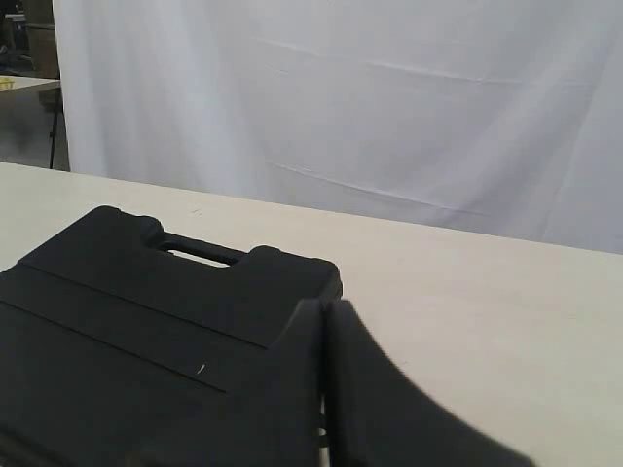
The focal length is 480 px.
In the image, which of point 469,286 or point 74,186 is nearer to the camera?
point 469,286

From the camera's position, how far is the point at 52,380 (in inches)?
12.43

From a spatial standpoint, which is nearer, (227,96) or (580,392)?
(580,392)

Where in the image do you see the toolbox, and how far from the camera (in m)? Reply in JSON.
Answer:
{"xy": [147, 321], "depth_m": 0.355}

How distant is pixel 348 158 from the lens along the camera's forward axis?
1.13 metres

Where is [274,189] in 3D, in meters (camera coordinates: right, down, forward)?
(-0.090, -0.063, 1.212)

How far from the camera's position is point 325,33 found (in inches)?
40.52

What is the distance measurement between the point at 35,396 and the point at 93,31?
1080mm

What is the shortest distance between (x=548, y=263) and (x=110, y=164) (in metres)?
1.11

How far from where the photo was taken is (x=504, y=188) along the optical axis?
3.444 feet

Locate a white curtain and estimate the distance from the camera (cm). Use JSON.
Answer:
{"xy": [389, 117], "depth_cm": 106.4}

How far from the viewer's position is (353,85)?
105.7 cm

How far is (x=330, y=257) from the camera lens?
608 mm

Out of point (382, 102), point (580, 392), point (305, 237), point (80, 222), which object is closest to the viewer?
point (580, 392)

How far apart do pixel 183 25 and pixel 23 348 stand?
92.8 centimetres

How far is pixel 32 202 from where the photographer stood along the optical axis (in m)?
0.76

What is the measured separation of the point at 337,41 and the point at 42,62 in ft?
15.30

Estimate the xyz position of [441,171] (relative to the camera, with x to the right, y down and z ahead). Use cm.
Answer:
(29.3, -9.5, 107.8)

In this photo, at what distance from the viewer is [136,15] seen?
3.667 feet
